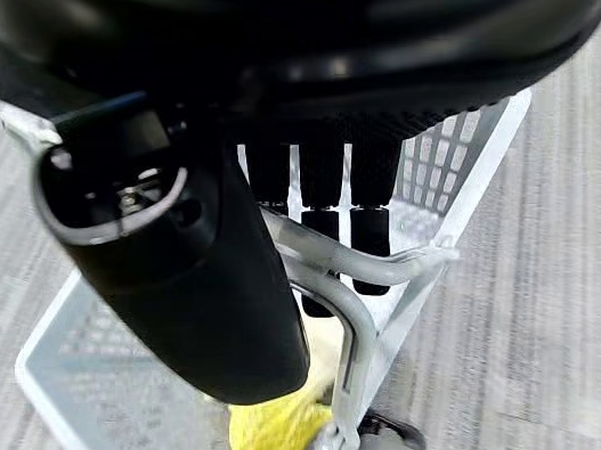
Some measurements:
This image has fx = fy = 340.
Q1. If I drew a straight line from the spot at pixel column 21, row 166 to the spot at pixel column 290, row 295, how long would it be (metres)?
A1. Around 1.264 m, point to point.

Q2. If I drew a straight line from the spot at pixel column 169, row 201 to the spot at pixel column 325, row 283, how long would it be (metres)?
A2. Around 0.072 m, point to point.

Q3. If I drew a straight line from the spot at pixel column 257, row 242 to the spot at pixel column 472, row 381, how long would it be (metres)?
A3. Around 0.601 m, point to point.

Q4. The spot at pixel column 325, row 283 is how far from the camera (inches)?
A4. Depth: 4.5 in.

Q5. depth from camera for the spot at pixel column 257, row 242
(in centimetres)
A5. That's 6.4 cm.

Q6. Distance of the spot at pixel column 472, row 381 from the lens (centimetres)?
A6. About 53.3 cm from the camera.

